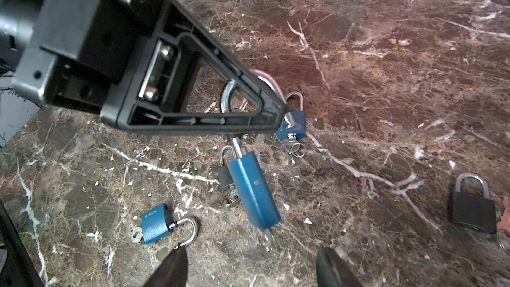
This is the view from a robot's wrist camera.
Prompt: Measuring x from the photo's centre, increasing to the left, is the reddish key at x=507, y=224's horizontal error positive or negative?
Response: Negative.

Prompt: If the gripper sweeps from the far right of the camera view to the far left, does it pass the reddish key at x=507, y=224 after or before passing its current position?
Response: Before.

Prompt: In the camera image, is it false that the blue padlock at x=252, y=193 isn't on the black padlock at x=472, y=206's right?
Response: No.

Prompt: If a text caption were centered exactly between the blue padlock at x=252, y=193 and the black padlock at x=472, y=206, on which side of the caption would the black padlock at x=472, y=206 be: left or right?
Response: Right.

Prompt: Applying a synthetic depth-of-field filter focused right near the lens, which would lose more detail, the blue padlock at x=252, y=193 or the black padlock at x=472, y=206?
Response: The black padlock.

